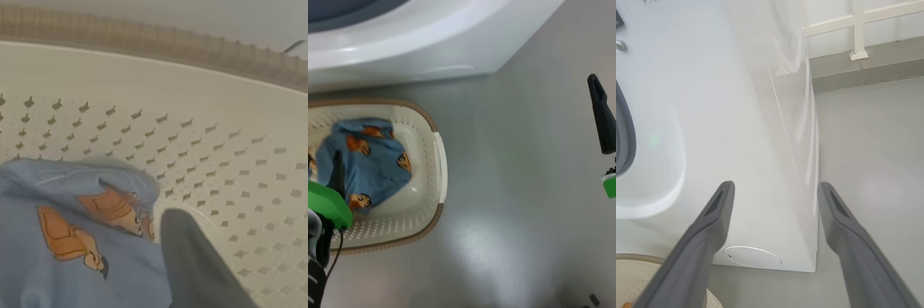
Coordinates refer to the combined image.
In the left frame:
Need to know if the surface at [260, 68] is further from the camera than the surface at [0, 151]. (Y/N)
N

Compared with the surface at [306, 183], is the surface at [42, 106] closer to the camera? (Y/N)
Y

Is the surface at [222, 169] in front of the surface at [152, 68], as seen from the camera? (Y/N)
N

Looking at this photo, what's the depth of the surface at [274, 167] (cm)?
Roughly 24.1 cm

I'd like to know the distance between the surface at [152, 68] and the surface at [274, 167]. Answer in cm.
Roughly 9.3 cm

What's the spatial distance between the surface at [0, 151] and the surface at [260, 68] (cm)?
Roughly 13.5 cm

